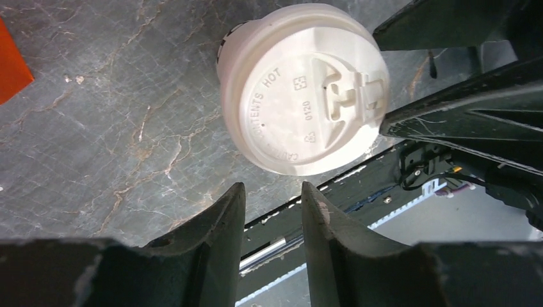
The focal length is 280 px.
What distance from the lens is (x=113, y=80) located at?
20.8 cm

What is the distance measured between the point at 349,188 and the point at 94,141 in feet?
0.936

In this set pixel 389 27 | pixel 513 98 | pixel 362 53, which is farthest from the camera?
pixel 389 27

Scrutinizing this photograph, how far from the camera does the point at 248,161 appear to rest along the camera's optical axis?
0.286 metres

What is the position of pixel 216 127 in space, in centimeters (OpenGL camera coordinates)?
(-5.5, 2.5, -25.6)

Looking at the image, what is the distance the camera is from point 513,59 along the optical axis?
0.271 metres

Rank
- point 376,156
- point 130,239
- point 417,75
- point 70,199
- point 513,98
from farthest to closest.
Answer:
point 376,156
point 417,75
point 130,239
point 70,199
point 513,98

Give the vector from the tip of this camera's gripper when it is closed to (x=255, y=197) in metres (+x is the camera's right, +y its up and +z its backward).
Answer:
(-0.021, -0.030, -0.163)

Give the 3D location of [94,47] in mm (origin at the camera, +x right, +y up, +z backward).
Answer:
(-128, 76, -194)

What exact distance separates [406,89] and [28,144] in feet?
1.183

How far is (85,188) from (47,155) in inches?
1.55

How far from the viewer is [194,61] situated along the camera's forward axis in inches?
8.74

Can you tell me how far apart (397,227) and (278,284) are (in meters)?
0.209

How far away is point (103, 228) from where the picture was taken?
10.33 inches

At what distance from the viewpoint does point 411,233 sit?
1.532 ft

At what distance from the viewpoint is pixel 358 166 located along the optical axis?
349 mm

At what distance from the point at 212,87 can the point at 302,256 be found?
0.265 metres

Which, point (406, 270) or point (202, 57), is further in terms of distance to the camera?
point (202, 57)

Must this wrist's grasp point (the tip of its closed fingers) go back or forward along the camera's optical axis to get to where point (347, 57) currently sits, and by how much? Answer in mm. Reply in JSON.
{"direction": "back", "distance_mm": 24}

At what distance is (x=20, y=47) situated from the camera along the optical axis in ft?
0.591

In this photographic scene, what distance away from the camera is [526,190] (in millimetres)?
285

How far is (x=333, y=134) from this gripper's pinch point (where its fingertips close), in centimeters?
4.4

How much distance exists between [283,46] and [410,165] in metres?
0.317

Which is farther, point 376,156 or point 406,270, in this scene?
point 376,156

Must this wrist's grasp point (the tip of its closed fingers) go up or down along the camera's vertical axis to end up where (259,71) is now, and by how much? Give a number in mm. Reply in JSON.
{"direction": "up", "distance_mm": 54}

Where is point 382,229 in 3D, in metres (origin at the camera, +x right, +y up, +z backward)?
(0.167, -0.118, -0.431)

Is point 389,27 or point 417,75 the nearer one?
point 389,27
